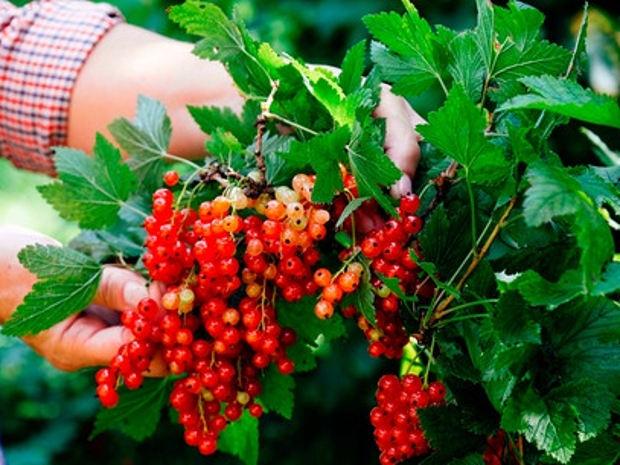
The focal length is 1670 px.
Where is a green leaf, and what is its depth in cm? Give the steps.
Position in the image: (573, 203)
Endpoints: (533, 165), (604, 264)
Span in pixels = √((604 - 533)² + (264 - 165)²) = 122 px
True span ≈ 8.5 cm
Depth = focal length × true span / span in pixels = 1670 × 8.5 / 122 = 116.4 cm
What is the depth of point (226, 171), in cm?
141.8
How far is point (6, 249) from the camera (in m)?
1.642
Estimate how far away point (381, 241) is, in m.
1.347
